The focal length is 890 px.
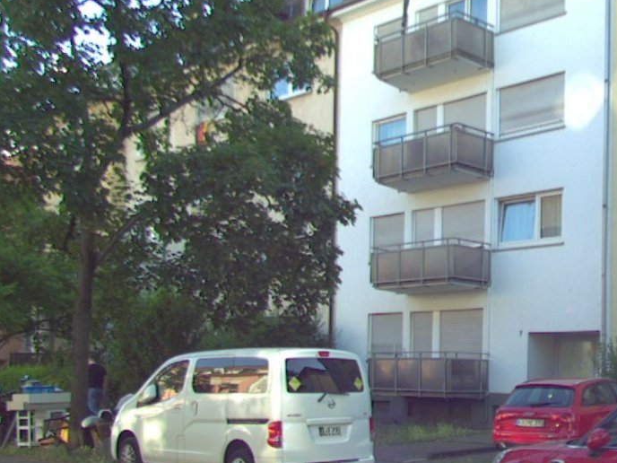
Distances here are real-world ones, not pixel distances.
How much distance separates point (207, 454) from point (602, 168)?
12.4m

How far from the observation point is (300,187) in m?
13.4

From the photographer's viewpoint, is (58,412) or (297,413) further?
(58,412)

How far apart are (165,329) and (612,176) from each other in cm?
1060

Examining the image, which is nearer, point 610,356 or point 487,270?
point 610,356

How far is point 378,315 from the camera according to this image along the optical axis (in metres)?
25.4

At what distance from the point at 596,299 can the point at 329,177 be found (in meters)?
8.87

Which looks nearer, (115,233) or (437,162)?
(115,233)

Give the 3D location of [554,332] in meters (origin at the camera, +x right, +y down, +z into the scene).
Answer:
(5.84, 2.29, 20.59)

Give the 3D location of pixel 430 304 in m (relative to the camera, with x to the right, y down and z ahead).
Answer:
(3.31, 1.88, 23.88)

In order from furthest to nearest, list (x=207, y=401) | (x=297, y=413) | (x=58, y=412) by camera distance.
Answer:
(x=58, y=412) → (x=207, y=401) → (x=297, y=413)

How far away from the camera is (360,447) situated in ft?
37.5

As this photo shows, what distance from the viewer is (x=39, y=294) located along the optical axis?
29631mm

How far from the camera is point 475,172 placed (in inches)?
886

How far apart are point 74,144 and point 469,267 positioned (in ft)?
35.6

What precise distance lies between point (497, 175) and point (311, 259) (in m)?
10.5

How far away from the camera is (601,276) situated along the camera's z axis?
64.8 ft

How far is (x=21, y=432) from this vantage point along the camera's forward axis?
17534mm

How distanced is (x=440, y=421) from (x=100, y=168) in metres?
11.9

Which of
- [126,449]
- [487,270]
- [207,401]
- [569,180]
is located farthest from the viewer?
[487,270]

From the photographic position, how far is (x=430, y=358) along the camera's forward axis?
2367 centimetres

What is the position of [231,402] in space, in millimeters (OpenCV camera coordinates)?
(-927, 2083, 11372)

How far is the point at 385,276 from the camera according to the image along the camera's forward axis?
76.6 ft
